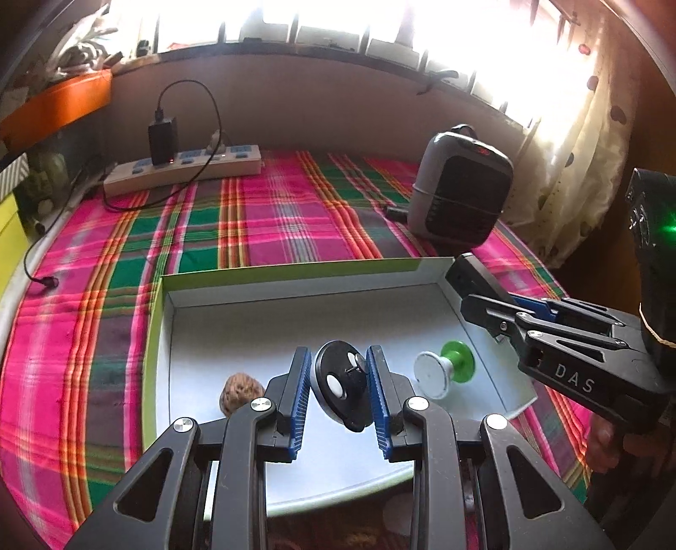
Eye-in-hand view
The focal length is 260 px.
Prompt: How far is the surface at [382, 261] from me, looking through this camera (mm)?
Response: It's 198 mm away.

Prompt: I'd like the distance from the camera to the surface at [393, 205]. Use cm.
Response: 34.9 cm, roughly.

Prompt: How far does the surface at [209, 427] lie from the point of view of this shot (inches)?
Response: The surface at [209, 427] sits about 2.7 in away.

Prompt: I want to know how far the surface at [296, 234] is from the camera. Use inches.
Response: I'd say 10.1 in.

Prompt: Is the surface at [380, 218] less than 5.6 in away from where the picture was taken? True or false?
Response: false

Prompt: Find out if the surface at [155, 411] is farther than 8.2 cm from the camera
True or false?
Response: true

